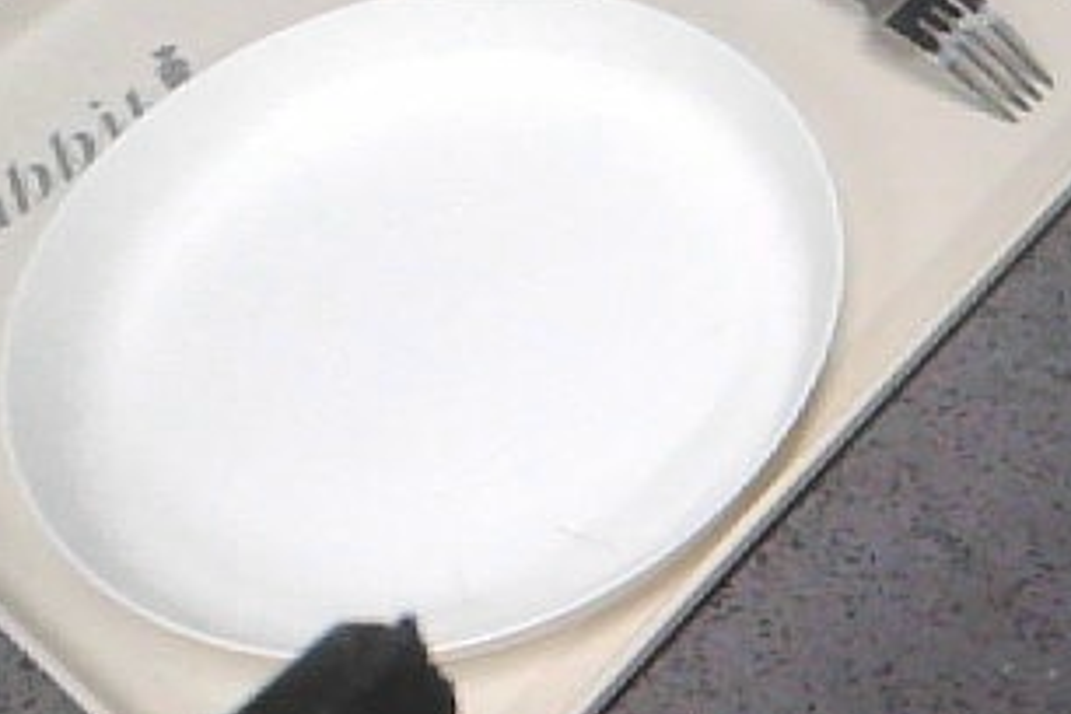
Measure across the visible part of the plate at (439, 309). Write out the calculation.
Physical span ≈ 18.1 cm
Edges: (12, 318), (834, 318)
Span in pixels = 834 − 12 = 822 px
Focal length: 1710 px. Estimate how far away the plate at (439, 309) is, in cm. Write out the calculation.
Depth = focal length × physical span ÷ span in pixels = 1710 × 18.1 ÷ 822 = 37.7 cm
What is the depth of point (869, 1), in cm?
42.5
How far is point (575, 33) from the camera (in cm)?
42.2
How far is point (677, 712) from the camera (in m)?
0.333
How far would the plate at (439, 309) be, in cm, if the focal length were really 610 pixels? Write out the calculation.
Depth = focal length × physical span ÷ span in pixels = 610 × 18.1 ÷ 822 = 13.4 cm
